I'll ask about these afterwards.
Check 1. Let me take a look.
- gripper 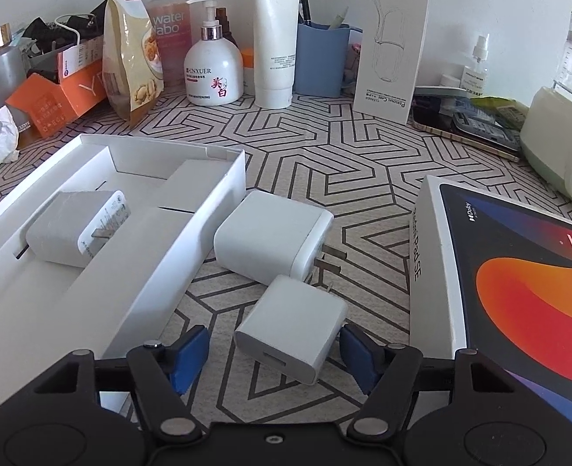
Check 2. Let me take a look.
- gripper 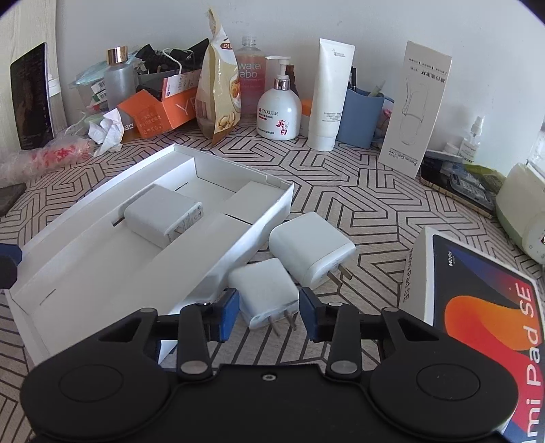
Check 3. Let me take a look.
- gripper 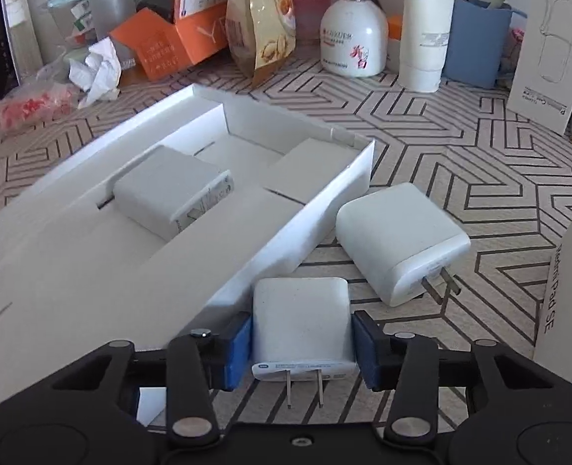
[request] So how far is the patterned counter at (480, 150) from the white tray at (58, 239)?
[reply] ~336 millimeters
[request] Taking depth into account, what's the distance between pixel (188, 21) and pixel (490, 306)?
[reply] ~403 millimeters
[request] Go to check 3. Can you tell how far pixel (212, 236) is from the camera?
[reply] ~184 millimeters
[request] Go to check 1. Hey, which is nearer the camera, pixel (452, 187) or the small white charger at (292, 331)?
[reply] The small white charger at (292, 331)
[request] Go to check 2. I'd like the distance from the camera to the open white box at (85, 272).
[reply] ~193 millimeters
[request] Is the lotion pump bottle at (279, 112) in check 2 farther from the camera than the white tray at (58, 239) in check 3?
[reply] Yes
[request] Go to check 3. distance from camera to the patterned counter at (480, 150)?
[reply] ~285 millimeters
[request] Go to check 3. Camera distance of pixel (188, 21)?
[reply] ~363 millimeters
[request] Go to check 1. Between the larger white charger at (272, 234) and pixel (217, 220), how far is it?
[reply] ~45 millimeters
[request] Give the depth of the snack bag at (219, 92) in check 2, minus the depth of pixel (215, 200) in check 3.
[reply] 108 millimeters
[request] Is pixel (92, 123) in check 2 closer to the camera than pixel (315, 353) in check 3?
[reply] No
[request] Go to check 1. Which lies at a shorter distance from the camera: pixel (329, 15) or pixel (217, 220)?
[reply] Pixel (217, 220)
